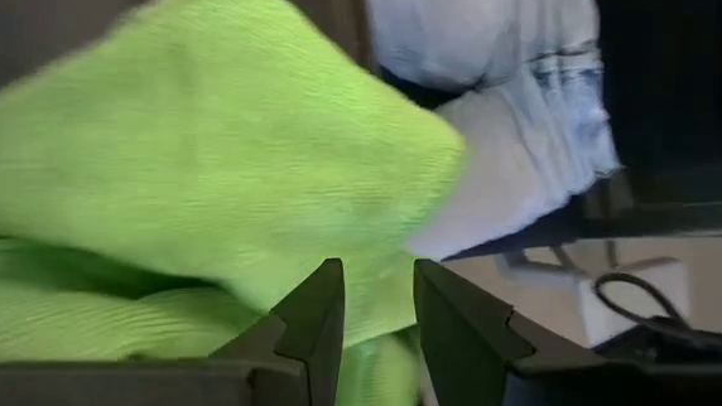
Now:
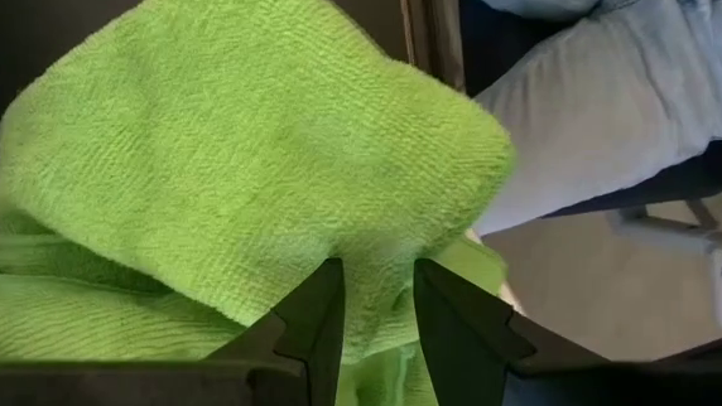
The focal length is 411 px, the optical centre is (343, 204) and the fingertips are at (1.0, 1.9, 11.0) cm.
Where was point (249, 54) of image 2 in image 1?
[254, 61]
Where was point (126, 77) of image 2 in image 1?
[142, 81]
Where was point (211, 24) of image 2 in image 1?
[216, 34]
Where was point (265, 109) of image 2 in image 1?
[274, 109]
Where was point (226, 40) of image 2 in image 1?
[232, 48]
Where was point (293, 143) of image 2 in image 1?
[299, 140]
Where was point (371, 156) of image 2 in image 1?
[363, 151]
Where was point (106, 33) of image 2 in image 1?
[114, 41]
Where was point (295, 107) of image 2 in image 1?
[302, 108]
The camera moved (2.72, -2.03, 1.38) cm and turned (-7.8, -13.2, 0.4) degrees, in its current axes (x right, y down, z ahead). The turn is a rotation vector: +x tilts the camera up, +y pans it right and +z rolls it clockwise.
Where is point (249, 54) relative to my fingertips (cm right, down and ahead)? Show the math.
Same point in image 1: (254, 61)
Lens distortion: small
Without the rotation = (254, 61) rotated by (7.8, 13.2, -0.4) degrees = (347, -1)
Shift in x = 347 - 249 = 98 px
Pixels from centre = 347 - 343 = 4 px
Depth = (focal length * move right - pixels from centre * move ahead) / shift = (411 * 2.72 - 4 * 1.38) / 98 = (1117.92 - 5.52) / 98 = 1112.4 / 98 = 11.4 cm
Right of the camera = (x - centre x) * depth / focal length = (249 - 343) * 11.4 / 411 = -2.6 cm
Down from the camera = (y - centre y) * depth / focal length = (54 - 204) * 11.4 / 411 = -4.2 cm
From the fingertips = (right, down, depth) - fingertips = (-2.6, -4.2, 11.4) - (1.0, 1.9, 11.0) = (-3.6, -6.1, 0.4) cm
Between the fingers? no
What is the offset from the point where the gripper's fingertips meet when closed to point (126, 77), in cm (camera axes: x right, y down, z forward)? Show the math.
Same point in image 1: (142, 81)
Lens distortion: small
Without the rotation = (142, 81) rotated by (7.8, 13.2, -0.4) degrees = (242, 31)
Shift in x = 242 - 126 = 116 px
Pixels from centre = 242 - 343 = -101 px
Depth = (focal length * move right - pixels from centre * move ahead) / shift = (411 * 2.72 - (-101) * 1.38) / 116 = (1117.92 - (-139.38)) / 116 = 1257.3 / 116 = 10.8 cm
Right of the camera = (x - centre x) * depth / focal length = (126 - 343) * 10.8 / 411 = -5.7 cm
Down from the camera = (y - centre y) * depth / focal length = (77 - 204) * 10.8 / 411 = -3.3 cm
From the fingertips = (right, down, depth) - fingertips = (-5.7, -3.3, 10.8) - (1.0, 1.9, 11.0) = (-6.7, -5.2, -0.2) cm
Between the fingers? no
